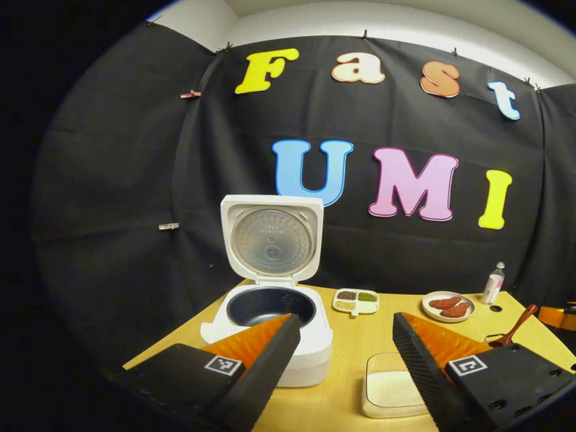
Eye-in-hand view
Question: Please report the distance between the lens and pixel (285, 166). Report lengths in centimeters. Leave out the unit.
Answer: 85.3

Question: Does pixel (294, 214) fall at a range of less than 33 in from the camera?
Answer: Yes

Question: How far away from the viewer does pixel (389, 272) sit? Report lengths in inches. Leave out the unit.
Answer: 30.1

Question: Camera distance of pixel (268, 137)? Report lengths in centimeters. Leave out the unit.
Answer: 86.4

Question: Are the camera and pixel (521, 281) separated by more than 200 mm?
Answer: Yes

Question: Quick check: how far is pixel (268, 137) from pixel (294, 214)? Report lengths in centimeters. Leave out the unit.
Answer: 55.0

